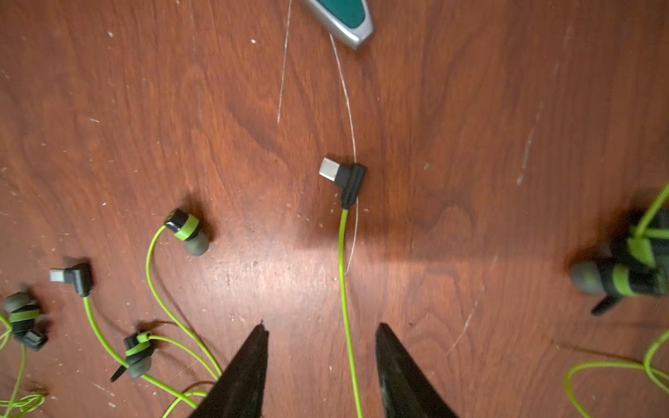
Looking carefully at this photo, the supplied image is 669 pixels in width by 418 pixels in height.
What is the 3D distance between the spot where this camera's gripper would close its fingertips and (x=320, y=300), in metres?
0.034

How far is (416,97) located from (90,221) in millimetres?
185

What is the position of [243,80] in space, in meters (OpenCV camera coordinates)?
(-0.035, -0.051, 0.102)

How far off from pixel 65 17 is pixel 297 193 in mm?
128

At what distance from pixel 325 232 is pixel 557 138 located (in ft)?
0.335

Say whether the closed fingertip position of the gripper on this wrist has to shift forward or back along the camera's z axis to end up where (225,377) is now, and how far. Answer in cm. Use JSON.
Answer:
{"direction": "back", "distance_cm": 3.5}

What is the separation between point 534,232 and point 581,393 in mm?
93

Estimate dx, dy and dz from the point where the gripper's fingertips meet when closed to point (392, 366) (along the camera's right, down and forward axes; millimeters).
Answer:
(22, -2, -19)

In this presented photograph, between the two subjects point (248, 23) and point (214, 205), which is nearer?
point (248, 23)

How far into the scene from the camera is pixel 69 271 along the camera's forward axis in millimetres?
141

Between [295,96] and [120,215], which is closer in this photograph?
[295,96]

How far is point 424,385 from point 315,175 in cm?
8.1

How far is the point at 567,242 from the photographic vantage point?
0.103m

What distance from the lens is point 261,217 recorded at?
12.0 cm

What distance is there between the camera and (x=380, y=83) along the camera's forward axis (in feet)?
0.313

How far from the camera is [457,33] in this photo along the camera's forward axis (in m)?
0.088

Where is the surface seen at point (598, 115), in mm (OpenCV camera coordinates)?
(105, -32, 89)

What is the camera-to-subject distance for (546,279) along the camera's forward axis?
109 millimetres

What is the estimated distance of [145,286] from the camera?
5.69 inches

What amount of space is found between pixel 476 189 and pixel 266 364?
103 mm

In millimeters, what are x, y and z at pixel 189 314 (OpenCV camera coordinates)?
(-83, 63, 145)

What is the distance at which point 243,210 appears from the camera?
120 millimetres

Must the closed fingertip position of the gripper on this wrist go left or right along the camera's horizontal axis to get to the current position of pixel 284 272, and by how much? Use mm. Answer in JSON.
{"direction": "left", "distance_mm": 22}

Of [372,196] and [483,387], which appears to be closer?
[372,196]

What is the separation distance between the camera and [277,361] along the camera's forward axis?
0.077 meters
